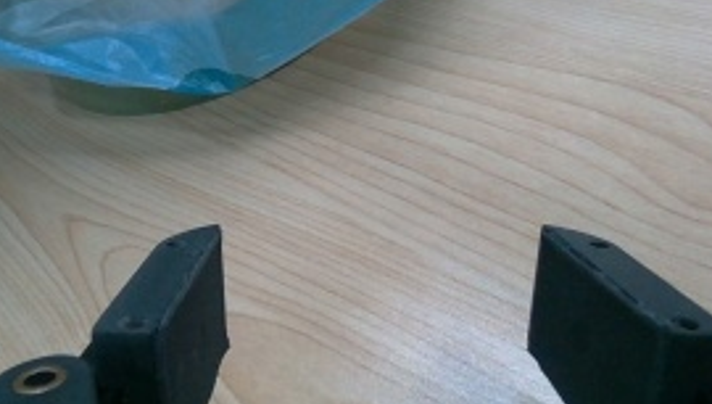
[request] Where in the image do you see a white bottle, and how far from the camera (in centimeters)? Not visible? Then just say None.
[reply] None
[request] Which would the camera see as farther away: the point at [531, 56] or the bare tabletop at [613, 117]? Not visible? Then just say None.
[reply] The point at [531, 56]
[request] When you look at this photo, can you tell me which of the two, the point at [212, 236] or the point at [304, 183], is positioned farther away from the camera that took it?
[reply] The point at [304, 183]
